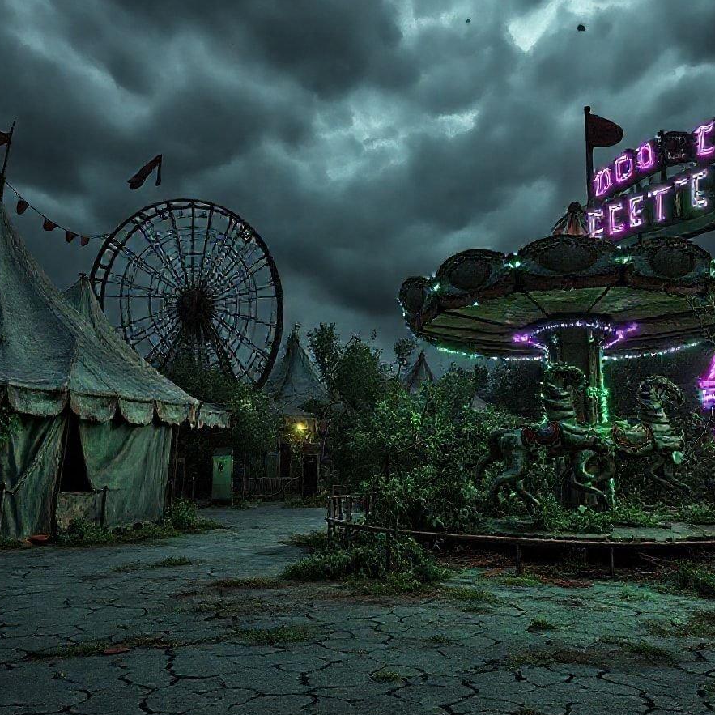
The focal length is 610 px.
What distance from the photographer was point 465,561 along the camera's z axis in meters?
8.22

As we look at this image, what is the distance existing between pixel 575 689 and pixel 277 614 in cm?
283

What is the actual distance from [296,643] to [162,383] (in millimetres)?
10902

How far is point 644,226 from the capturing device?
1707 cm

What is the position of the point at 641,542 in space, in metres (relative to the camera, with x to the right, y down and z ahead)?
(3.50, 2.27, 7.47)

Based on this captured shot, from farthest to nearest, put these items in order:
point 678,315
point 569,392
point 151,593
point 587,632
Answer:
point 678,315 → point 569,392 → point 151,593 → point 587,632

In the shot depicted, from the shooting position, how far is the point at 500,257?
960cm

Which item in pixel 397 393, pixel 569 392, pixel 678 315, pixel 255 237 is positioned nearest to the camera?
pixel 569 392

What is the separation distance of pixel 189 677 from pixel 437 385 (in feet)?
50.0

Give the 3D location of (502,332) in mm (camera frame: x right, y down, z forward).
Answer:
(3259, -569, 13516)

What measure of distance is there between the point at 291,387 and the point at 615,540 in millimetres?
27940

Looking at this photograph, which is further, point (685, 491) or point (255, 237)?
point (255, 237)

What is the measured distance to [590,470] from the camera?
10.2m

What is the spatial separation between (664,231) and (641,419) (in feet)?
29.0

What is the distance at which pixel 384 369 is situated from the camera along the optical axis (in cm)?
2699

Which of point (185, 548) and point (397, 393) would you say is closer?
point (185, 548)

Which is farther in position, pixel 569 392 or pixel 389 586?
pixel 569 392

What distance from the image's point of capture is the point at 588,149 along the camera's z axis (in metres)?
15.1

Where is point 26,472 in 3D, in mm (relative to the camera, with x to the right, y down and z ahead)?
(-5740, 1986, 10689)

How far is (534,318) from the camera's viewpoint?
1221 cm

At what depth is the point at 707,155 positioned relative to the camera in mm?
16179

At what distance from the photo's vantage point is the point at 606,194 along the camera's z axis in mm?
19265

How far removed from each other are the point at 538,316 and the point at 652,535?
4.95m
